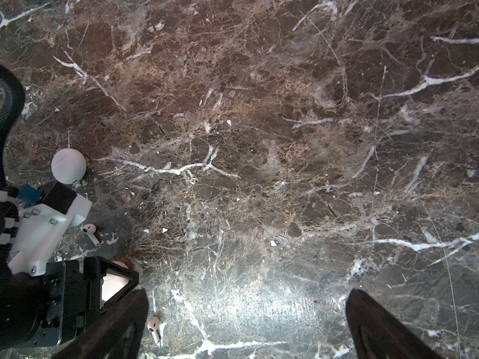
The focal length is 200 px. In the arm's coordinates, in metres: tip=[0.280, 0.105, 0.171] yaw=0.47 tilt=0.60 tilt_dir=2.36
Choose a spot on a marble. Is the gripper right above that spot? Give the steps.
Marble: pixel (304, 142)
Where the gripper would land: (270, 241)
Offset right in the picture ≈ 0.045 m
Offset up in the picture ≈ 0.114 m
Picture right, in the arm's axes = (cos(yaw), sin(yaw)) = (cos(0.47), sin(0.47)) = (0.892, 0.453)
Picture up, in the arm's axes = (-sin(yaw), cos(yaw)) = (-0.453, 0.892)
Move = offset right · picture right + offset up · picture up = 0.045 · (0.892, 0.453) + 0.114 · (-0.453, 0.892) = (-0.012, 0.122) m
Target = tip + move = (0.280, 0.105) + (-0.012, 0.122) = (0.268, 0.227) m
Length of the move = √((-0.012)² + 0.122²) = 0.123 m
Lined up (within 0.02 m)? 0.123 ≥ 0.02, so no
